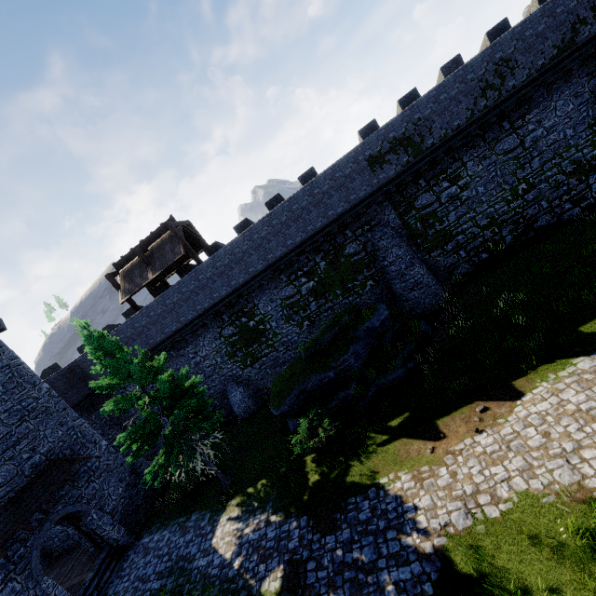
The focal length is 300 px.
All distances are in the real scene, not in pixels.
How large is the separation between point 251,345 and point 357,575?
14416 millimetres

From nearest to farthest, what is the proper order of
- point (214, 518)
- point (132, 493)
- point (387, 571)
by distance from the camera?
point (387, 571)
point (214, 518)
point (132, 493)

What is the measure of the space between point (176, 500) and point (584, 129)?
100 ft

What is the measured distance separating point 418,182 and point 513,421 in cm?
1324

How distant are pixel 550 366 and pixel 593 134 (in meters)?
14.5

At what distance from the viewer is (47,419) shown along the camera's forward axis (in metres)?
17.0

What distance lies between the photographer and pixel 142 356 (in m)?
14.3

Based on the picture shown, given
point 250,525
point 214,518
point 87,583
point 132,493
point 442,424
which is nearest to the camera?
point 442,424

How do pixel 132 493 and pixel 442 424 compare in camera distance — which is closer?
pixel 442 424

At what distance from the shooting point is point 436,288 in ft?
57.6

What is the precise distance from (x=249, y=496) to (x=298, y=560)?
4.74 metres

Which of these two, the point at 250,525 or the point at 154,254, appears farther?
the point at 154,254

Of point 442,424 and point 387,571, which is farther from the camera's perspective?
point 442,424

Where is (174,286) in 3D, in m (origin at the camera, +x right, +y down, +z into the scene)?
(-8.13, -0.77, 19.64)

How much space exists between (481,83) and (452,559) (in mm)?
19919

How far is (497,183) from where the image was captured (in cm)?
1700

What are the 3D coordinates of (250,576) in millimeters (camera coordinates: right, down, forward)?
(-1645, 9564, 10219)

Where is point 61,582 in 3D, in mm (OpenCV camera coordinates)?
(-13195, 15902, 16656)

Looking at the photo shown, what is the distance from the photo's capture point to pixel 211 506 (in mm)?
14844

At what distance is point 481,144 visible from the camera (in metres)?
16.5

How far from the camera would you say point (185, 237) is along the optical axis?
21.8m

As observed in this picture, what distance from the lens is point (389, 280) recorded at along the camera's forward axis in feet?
60.7

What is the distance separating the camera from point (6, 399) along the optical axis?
52.3 ft
